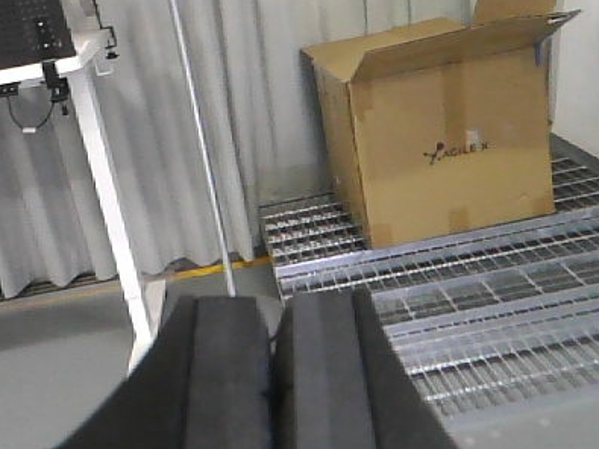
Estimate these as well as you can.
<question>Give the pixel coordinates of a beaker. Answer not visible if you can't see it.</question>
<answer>not visible</answer>
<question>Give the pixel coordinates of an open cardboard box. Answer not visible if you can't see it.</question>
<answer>442,143</answer>
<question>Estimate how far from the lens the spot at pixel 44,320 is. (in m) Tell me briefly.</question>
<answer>Around 2.33 metres.</answer>
